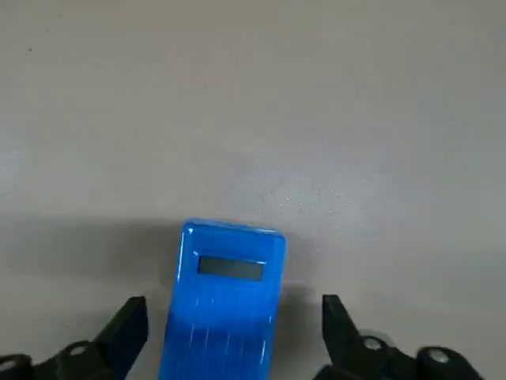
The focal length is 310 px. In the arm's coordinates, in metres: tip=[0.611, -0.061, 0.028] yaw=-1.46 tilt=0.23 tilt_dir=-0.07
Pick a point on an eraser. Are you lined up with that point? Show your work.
Eraser: at (224, 297)
Going straight down, the gripper lands at: (237, 298)
Error right in the image ≈ -0.006 m
Error up in the image ≈ 0.004 m
Image right, in the arm's axes = (cos(yaw), sin(yaw)) = (cos(-1.46), sin(-1.46)) = (0.111, -0.994)
Image up, in the arm's axes = (-sin(yaw), cos(yaw)) = (0.994, 0.111)
Move = error right * image right + error up * image up = -0.006 * (0.111, -0.994) + 0.004 * (0.994, 0.111) = (0.003, 0.006) m
New position = tip + move = (0.611, -0.061) + (0.003, 0.006) = (0.614, -0.055) m
Length of the move = sqrt(0.003^2 + 0.006^2) = 0.007 m
Lined up (within 0.02 m)? 0.007 < 0.02, so yes
